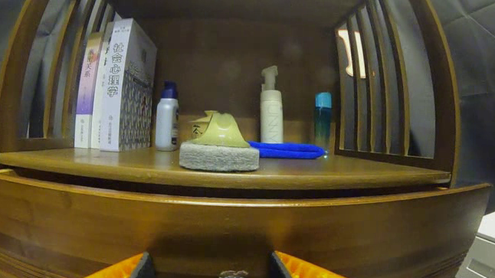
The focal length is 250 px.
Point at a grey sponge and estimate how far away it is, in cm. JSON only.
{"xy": [202, 157], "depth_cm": 21.3}
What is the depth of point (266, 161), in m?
0.323
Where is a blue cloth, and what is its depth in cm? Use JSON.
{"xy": [270, 149], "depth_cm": 38.4}
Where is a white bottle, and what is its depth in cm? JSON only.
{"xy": [270, 97], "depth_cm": 46.3}
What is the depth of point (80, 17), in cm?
33.4
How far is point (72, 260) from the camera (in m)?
0.146
